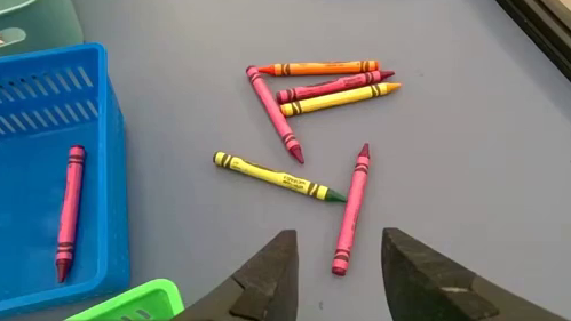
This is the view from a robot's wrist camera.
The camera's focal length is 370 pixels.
> Counting pixel columns from the left edge, does the pink crayon at pixel x=356, y=194 sit in a higher-numbered column than the red crayon at pixel x=73, y=179?
Yes.
> If one sentence says the red crayon at pixel x=73, y=179 is not left of centre and another says the red crayon at pixel x=73, y=179 is not right of centre, which sentence is wrong, the first or the second?
The first.
> If the image is revealed gradually from the bottom up, which of the pink crayon at pixel x=356, y=194 or the yellow crayon at pixel x=371, y=91 appears last?
The yellow crayon.
